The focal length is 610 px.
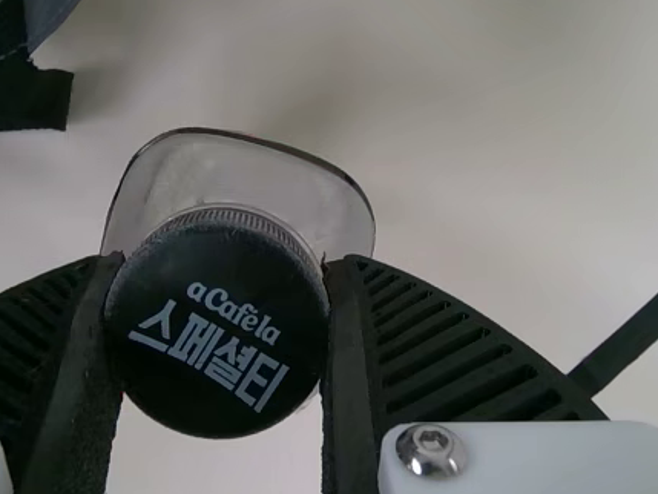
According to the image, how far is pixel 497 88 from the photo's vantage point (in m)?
0.340

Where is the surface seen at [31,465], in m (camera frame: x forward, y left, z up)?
(0.067, 0.034, -0.025)

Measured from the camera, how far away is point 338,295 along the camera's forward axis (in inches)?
4.18

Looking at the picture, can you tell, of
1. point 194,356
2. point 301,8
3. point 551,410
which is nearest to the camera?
point 551,410

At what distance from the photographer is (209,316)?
0.099m

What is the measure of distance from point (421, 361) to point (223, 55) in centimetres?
26.3

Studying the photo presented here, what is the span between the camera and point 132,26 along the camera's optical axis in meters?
0.306

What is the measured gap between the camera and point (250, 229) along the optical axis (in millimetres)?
98

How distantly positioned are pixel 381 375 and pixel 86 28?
0.943ft

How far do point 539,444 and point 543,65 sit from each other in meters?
0.318

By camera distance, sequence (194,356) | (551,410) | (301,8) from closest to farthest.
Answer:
(551,410)
(194,356)
(301,8)

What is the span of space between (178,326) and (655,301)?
324mm

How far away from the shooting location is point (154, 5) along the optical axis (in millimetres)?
309

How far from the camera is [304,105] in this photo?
0.320m

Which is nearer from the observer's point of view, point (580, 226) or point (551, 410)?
point (551, 410)

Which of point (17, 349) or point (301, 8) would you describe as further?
point (301, 8)

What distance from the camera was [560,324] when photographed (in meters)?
0.340

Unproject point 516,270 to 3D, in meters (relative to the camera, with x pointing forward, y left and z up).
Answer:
(0.337, -0.100, -0.013)

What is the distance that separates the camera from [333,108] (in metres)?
0.323

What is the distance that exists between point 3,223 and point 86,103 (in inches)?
2.94

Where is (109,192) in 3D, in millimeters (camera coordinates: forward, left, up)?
(301, 113, 28)

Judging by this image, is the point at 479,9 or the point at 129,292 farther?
the point at 479,9
